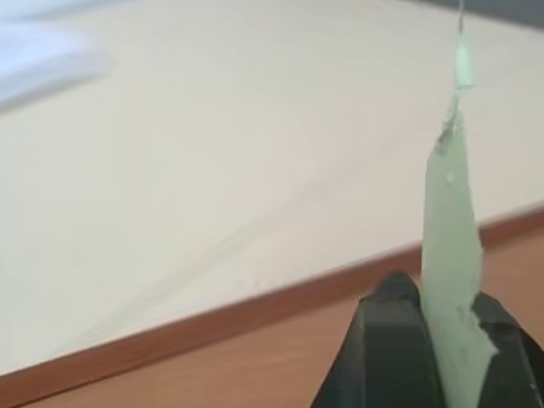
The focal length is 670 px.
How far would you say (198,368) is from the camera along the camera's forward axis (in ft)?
0.899

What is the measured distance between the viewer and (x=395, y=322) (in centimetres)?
7.3

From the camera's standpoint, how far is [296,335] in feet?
0.937

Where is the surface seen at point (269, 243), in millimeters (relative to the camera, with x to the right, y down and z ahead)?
(-1, 22, 362)

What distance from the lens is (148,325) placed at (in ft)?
1.026

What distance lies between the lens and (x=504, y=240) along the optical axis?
13.13 inches

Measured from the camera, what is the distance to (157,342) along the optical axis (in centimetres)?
28.9

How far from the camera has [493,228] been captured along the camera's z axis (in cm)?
34.4

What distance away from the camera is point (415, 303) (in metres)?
0.078

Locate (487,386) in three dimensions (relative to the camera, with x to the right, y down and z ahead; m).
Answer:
(0.021, 0.018, 0.064)

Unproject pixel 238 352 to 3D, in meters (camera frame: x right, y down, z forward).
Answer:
(-0.013, 0.062, 0.280)

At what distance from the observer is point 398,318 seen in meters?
0.074

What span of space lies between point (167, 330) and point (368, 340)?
23.4 centimetres
